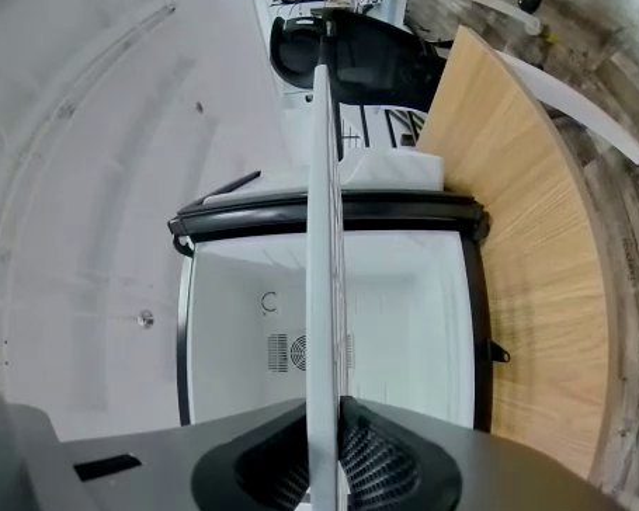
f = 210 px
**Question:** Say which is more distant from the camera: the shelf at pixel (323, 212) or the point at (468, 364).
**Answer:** point at (468, 364)

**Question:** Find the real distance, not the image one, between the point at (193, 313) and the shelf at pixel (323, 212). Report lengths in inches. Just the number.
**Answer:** 11.1

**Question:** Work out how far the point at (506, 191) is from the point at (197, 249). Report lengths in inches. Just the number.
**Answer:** 17.9

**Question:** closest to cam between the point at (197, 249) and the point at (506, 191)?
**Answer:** point at (506, 191)

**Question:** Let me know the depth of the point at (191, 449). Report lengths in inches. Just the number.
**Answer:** 1.6

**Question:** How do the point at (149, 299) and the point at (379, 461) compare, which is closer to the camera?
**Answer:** point at (379, 461)

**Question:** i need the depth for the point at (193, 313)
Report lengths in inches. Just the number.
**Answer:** 11.2

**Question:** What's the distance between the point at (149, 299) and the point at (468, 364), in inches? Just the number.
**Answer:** 125.2

